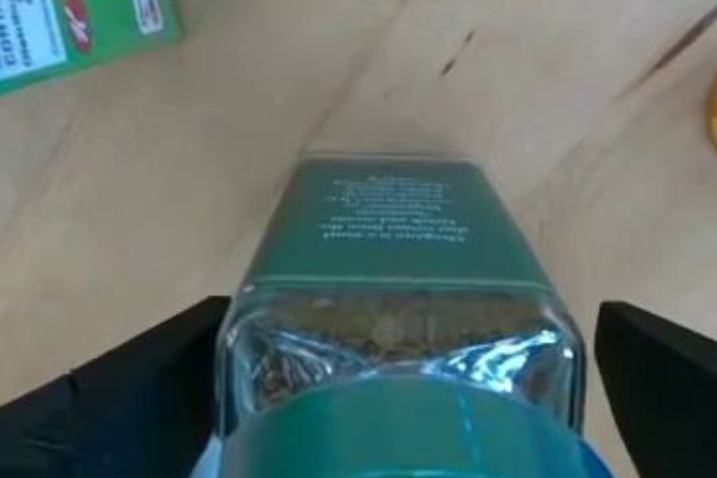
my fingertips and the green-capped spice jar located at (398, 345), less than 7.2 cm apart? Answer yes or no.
Yes.

